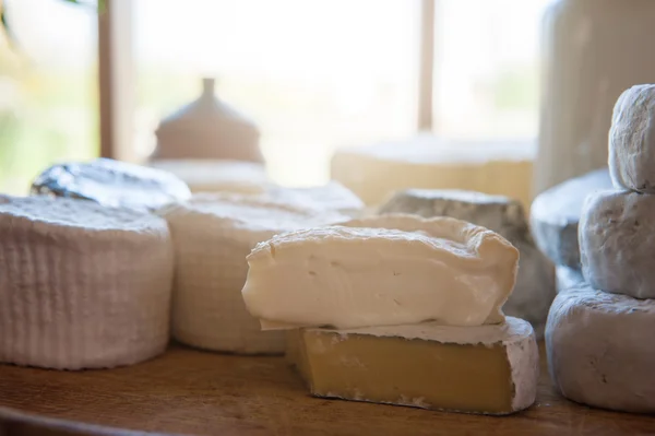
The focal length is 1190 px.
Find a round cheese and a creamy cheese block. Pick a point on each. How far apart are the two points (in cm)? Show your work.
Round cheese: pixel (227, 266), depth ~ 55.6 cm
Creamy cheese block: pixel (382, 273), depth ~ 49.0 cm
Gap in the image plane ~ 6.9 cm
Depth gap = 55.6 - 49.0 = 6.6 cm
Total distance = sqrt(gap in the image plane**2 + depth gap**2) = sqrt(6.9**2 + 6.6**2) = 9.5 cm
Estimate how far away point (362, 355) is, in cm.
48.6
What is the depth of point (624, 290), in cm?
48.6
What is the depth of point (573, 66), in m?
0.65
